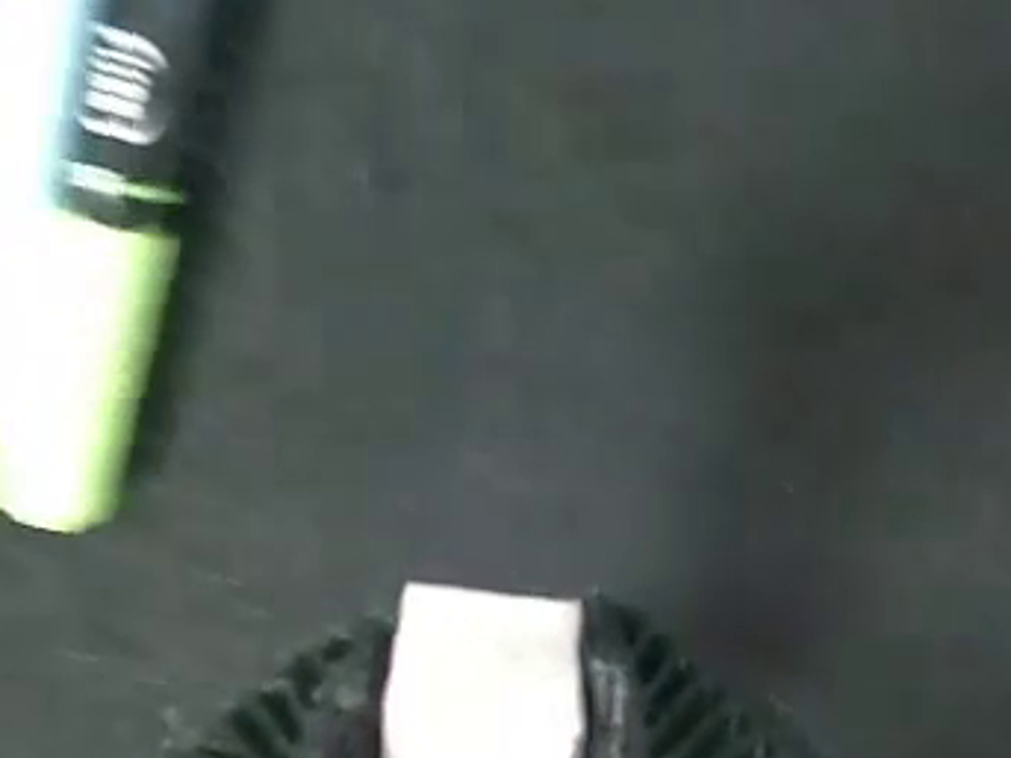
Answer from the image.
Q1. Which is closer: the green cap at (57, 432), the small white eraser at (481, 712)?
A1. the small white eraser

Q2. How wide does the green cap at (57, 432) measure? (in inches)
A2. 0.6 in

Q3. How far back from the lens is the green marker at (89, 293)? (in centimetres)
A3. 15.2 cm

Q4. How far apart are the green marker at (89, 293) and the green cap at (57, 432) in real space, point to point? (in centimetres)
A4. 1.8 cm

